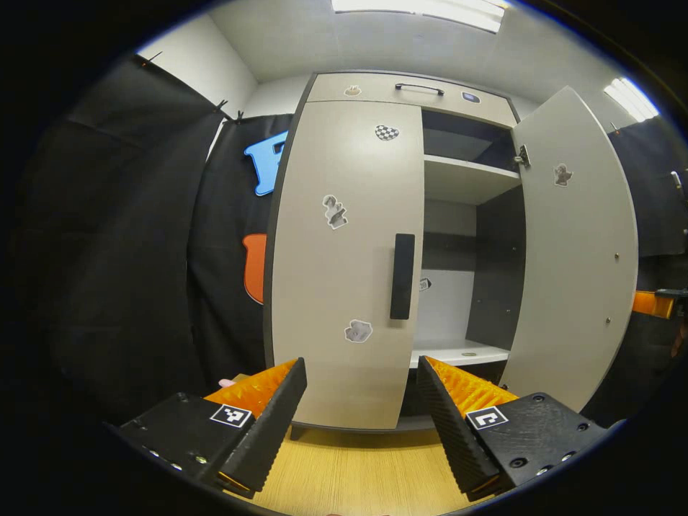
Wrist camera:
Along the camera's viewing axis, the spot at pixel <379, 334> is 342 millimeters out.
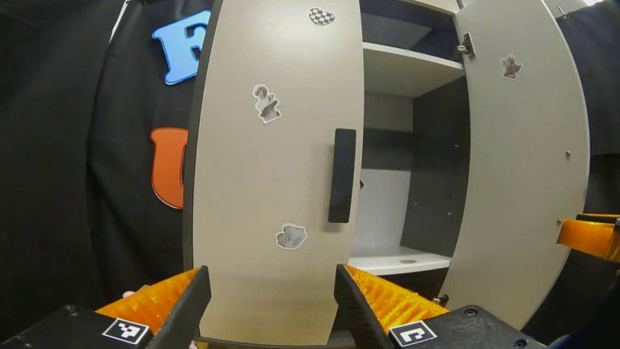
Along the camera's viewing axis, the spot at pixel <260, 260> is 355 millimeters out.
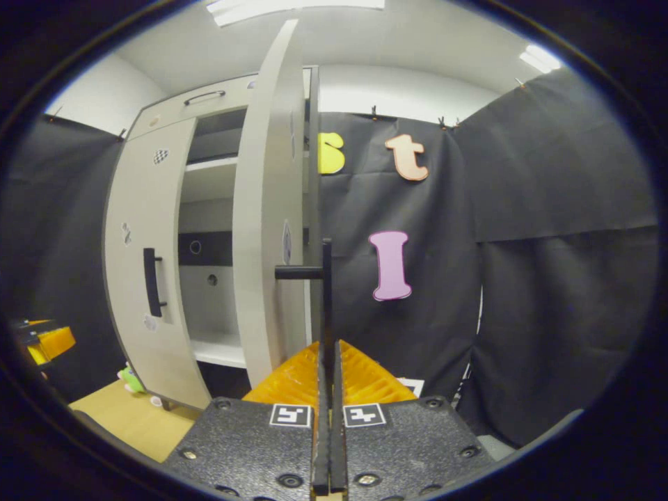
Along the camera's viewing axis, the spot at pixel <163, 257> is 331 millimeters out.
